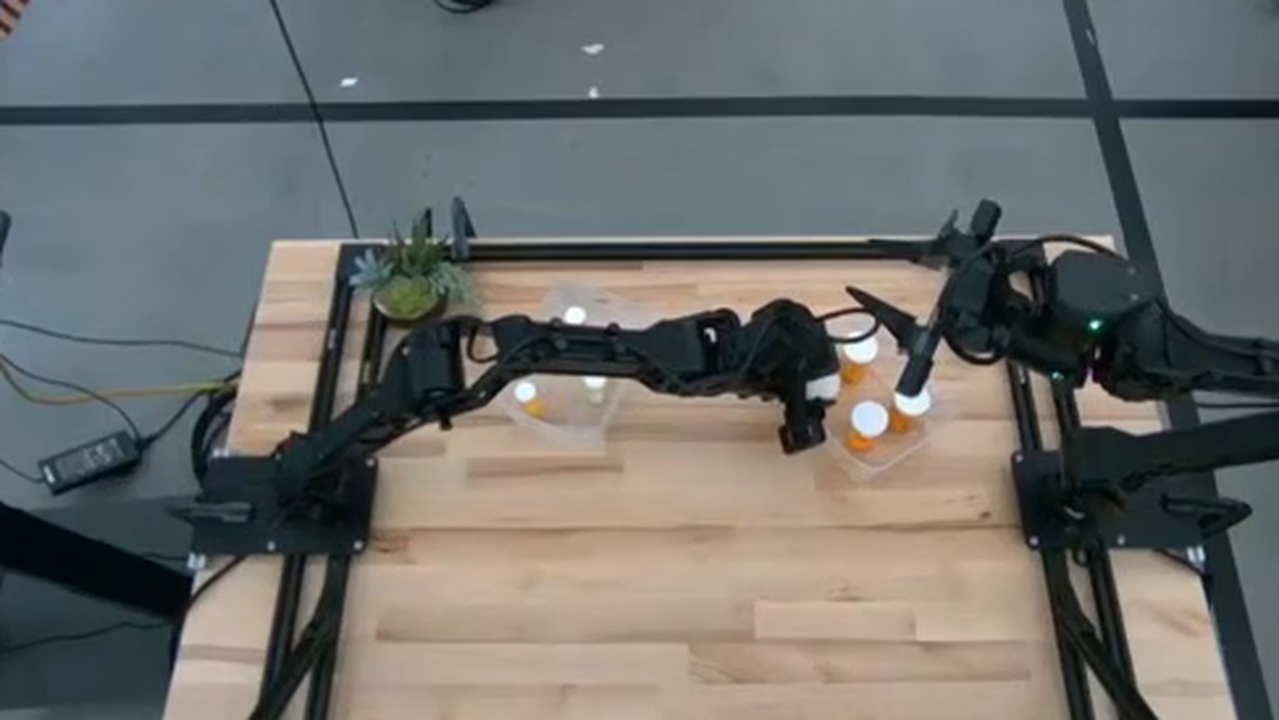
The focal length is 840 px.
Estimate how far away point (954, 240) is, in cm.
73.3
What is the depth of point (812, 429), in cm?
94.7
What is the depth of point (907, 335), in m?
0.729
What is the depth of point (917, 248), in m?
0.746
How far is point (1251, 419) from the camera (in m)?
0.815
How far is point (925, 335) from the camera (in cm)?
74.7
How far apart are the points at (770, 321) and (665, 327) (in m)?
0.108
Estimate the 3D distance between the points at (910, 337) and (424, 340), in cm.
44.2
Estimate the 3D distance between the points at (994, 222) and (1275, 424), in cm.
35.6
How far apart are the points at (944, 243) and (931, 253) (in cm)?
1.5
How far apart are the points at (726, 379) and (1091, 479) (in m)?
0.408
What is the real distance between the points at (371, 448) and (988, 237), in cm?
63.4
